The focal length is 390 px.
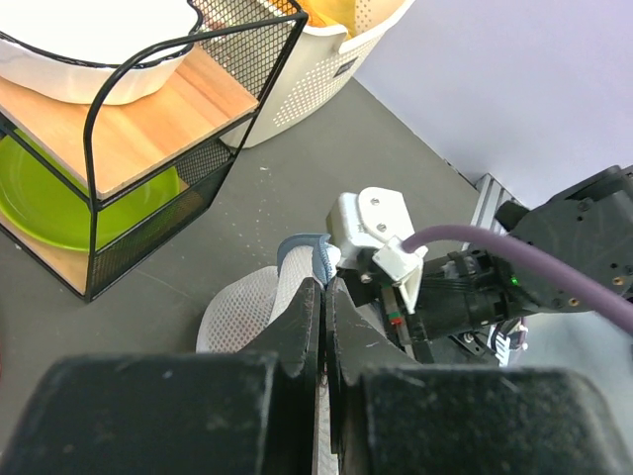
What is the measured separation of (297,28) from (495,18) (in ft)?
1.622

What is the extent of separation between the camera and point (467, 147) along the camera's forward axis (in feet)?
2.471

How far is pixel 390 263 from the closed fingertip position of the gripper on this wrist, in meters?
0.066

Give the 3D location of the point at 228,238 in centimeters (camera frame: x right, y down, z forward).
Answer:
(-10.4, 0.1, 43.3)

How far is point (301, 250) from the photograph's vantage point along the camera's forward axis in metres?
0.173

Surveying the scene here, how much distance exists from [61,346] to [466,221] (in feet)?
1.989

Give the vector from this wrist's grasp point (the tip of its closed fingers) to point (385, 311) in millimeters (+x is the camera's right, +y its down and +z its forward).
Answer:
(39, 27, 96)

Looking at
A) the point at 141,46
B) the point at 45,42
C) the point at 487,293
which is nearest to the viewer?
the point at 45,42

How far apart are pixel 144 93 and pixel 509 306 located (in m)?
0.278

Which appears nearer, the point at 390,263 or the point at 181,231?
the point at 390,263

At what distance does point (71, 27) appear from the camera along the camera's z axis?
0.206m

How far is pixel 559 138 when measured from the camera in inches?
26.76

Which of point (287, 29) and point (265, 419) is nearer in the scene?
point (265, 419)

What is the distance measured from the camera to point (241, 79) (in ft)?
1.018

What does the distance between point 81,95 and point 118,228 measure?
163mm

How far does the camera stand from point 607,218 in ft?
0.608

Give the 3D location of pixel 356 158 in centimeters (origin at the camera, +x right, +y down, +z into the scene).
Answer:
(5.5, -12.5, 61.0)

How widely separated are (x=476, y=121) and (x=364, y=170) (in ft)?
0.884

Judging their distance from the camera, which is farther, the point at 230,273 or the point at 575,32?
the point at 575,32

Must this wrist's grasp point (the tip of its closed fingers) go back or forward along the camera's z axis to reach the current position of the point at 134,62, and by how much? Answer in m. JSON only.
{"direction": "forward", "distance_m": 0.023}

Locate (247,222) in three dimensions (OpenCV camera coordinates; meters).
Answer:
(-0.087, -0.019, 0.455)

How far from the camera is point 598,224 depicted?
186 mm

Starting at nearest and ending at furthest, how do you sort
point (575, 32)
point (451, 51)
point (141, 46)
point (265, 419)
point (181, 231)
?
point (265, 419) → point (141, 46) → point (181, 231) → point (575, 32) → point (451, 51)

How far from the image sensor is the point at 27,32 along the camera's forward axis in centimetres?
19.2

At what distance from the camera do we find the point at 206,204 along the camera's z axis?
0.421m

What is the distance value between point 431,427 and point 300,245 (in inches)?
5.76

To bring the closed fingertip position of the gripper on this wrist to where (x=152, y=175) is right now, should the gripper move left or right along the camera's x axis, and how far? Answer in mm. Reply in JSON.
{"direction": "left", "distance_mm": 108}
